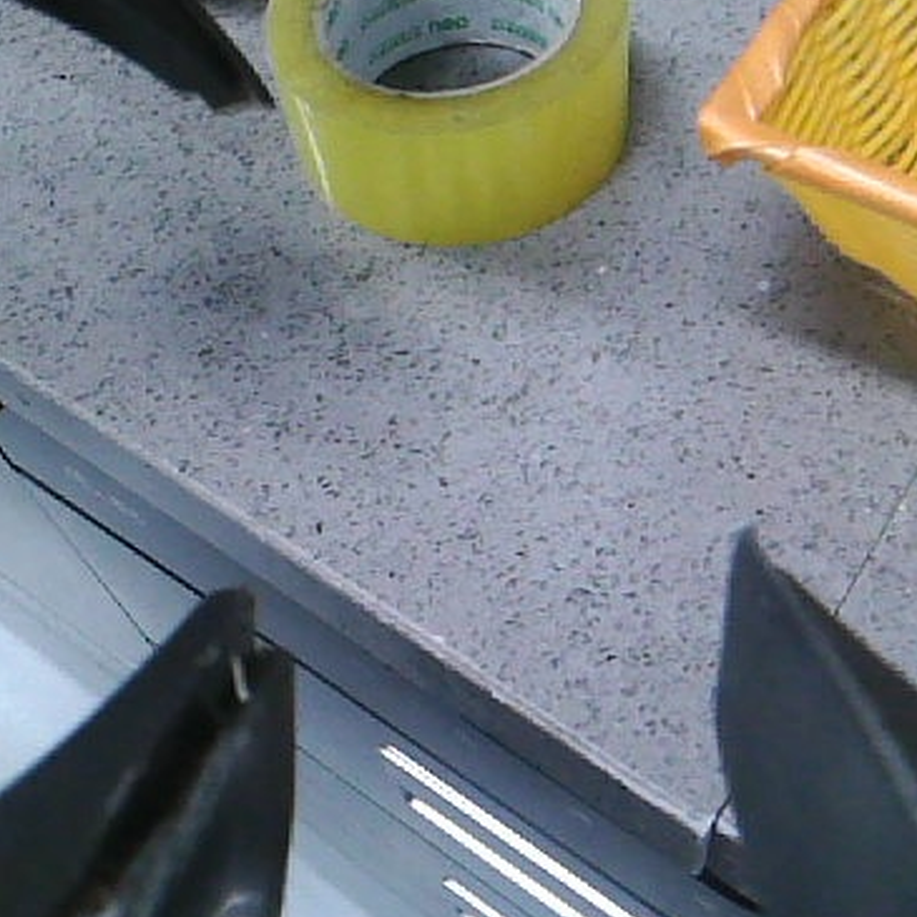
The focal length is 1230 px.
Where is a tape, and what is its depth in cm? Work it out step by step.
Pixel: (476, 162)
Opposite edges: (275, 69), (626, 69)
Span in pixels = 626 - 275 = 351 px
Actual span ≈ 10.5 cm
Depth = focal length * actual span / span in pixels = 1230 * 10.5 / 351 = 36.8 cm
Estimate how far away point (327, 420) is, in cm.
34.9
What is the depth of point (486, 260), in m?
0.380
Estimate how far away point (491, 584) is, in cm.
31.4
